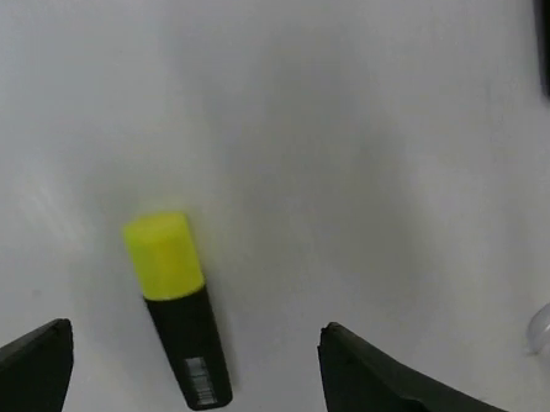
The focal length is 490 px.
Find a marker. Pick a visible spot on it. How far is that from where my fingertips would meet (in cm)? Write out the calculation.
Where the fingertips would meet: at (194, 331), depth ≈ 14.9 cm
Marker: at (159, 242), depth ≈ 19.0 cm
Ahead = object depth - fingertip depth = 19.0 - 14.9 = 4.1 cm
Right of the fingertips ≈ -1.5 cm
Down from the fingertips ≈ -3.0 cm
Distance = √(ahead² + right² + down²) = √(4.1² + (-1.5)² + (-3.0)²) = 5.3 cm
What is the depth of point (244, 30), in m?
0.16
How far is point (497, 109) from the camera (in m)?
0.18
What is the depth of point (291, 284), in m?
0.21
